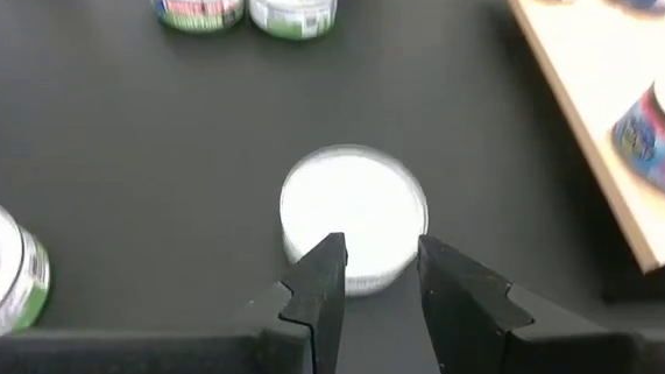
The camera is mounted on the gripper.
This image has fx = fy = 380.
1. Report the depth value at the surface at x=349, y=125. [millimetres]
298 millimetres.
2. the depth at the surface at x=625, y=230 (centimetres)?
22.5 centimetres.
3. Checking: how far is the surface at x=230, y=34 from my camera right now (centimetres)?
34.4 centimetres.
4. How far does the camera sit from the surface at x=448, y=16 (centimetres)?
40.4 centimetres.
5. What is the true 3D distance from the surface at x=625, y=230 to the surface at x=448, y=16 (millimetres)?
284 millimetres.
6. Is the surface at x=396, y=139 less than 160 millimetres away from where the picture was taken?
No.
